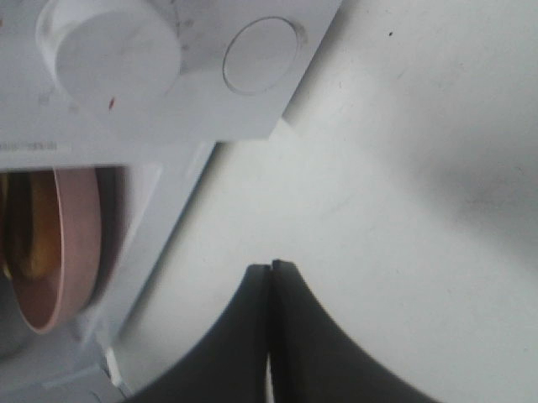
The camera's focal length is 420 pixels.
| the round button width, estimated | 3 centimeters |
| larger camera distance the burger or the round button | the burger |
| the burger seen at (21,227) → the round button seen at (260,54) length | 27 centimeters |
